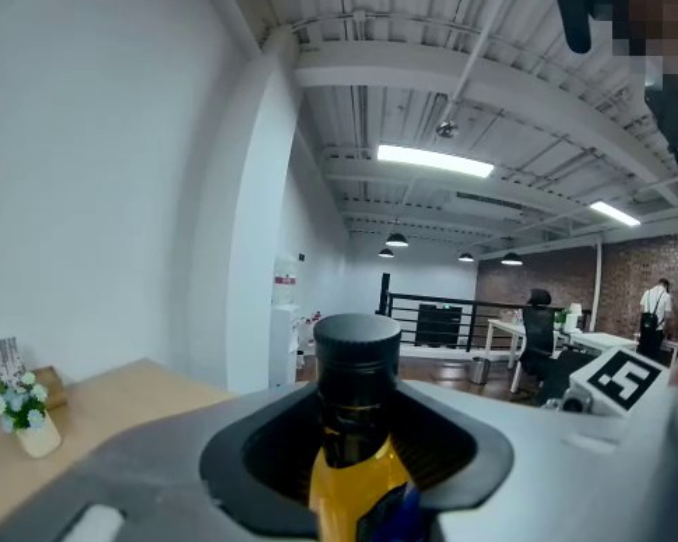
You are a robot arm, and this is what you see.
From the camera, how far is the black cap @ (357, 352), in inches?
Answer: 3.1
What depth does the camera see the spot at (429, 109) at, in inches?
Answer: 67.7
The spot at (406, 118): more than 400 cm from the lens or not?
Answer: nope
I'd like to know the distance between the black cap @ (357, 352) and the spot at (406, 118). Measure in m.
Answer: 2.598
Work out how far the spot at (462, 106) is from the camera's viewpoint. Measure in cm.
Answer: 154.8
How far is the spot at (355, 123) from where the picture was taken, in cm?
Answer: 213.3
